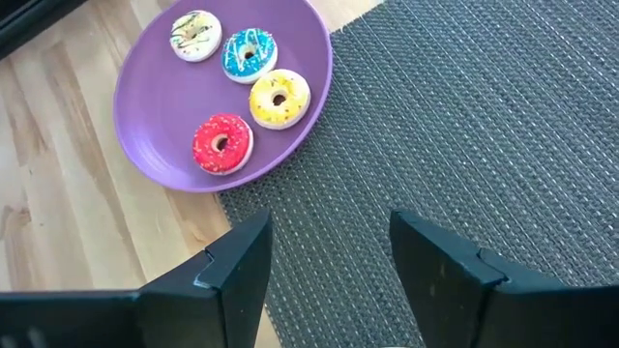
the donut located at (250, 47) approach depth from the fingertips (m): 0.189
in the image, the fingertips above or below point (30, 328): above
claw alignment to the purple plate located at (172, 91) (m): left 0.135, up 0.026
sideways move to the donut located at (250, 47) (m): left 0.060
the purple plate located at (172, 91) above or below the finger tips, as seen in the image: above
